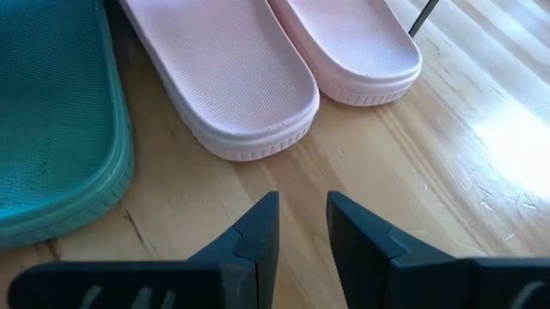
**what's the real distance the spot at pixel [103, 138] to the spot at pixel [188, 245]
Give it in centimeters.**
6.5 centimeters.

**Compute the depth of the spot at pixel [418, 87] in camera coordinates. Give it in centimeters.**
21.1 centimeters.

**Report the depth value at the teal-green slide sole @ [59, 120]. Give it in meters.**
0.131 meters.

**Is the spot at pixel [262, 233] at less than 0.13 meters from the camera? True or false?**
True.

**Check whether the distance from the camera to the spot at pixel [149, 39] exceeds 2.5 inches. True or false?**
True.

